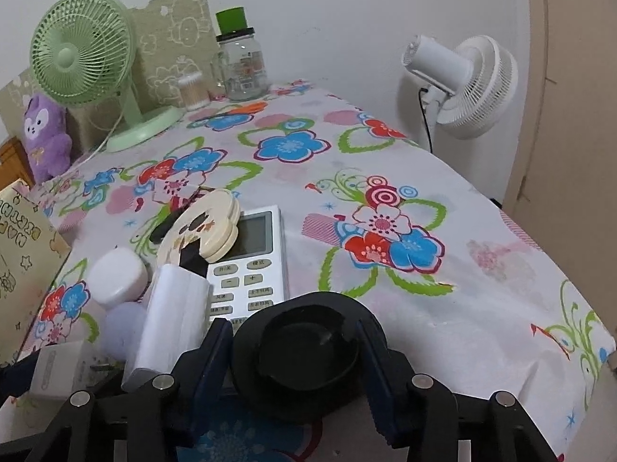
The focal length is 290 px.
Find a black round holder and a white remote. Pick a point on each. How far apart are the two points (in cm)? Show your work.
Black round holder: pixel (295, 354), depth ≈ 11.1 cm
White remote: pixel (248, 279), depth ≈ 15.0 cm
Offset in the image plane ≈ 3.6 cm
Depth offset = 15.0 − 11.1 = 3.9 cm
Distance = √(offset in the image plane² + depth offset²) = √(3.6² + 3.9²) = 5.3 cm
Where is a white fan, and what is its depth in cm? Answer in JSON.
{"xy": [472, 81], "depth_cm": 46.7}
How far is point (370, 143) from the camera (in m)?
0.282
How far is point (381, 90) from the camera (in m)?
0.671
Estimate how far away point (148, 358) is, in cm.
9.8
